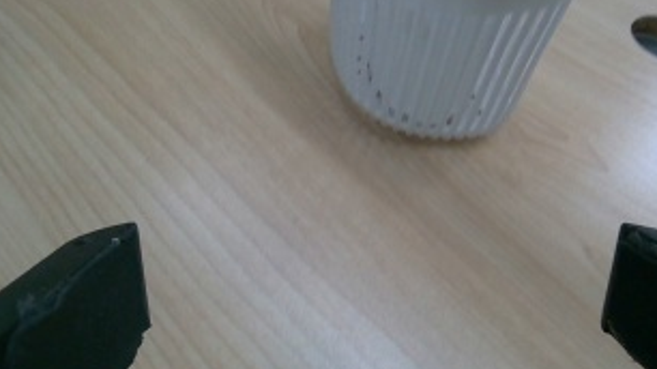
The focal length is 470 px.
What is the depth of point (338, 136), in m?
0.239
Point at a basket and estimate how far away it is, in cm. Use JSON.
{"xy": [454, 50], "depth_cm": 18.6}
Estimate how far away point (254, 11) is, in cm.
29.0
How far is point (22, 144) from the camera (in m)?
0.227
